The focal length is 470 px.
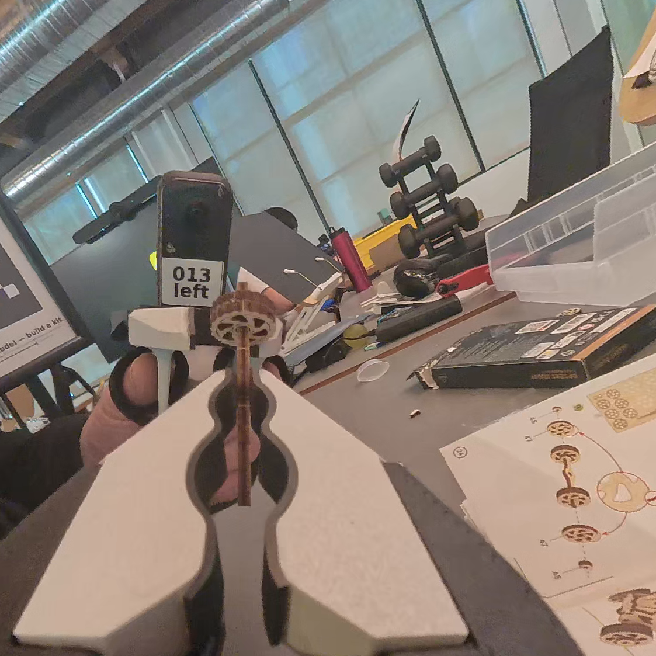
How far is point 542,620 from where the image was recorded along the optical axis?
0.215 feet

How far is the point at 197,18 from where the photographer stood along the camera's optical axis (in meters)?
4.543

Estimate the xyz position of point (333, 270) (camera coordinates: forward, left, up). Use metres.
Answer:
(1.301, 0.006, 0.131)

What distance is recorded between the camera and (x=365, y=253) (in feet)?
6.516

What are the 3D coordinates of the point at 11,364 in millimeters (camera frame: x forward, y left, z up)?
(690, 519, -59)

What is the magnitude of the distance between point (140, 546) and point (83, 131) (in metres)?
5.069

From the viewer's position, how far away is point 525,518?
223 mm

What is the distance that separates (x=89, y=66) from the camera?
4.118 metres

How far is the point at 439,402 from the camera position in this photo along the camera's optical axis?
478mm

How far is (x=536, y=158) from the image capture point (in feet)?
5.933

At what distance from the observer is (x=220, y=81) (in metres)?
5.077

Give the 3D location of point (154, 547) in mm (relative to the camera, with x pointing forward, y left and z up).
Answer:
(67, 28, -35)

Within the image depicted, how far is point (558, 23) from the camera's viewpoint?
5.012m

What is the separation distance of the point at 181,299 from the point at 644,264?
0.426 metres
